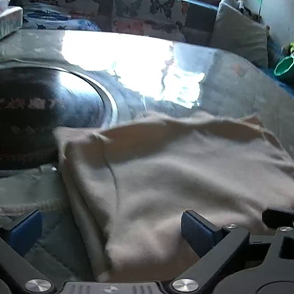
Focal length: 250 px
Tell which is farther away: the green bowl located at (286,68) or the round dark heater plate located at (15,116).
green bowl
Distance from the grey pillow located at (240,31) to the green bowl located at (286,68) in centimeters?
52.0
Can you tell me whether the cream garment located at (178,178) or the grey pillow located at (240,31) is closer to the camera?
cream garment
Quick one: depth of pixel (7,132) in centimeters?
23.4
Okay, how far behind pixel (123,221) does pixel (217,41) sit in centimeters?
187.0
Give the range difference of pixel (40,57) relative to pixel (292,190). (in centimeters)
16.0
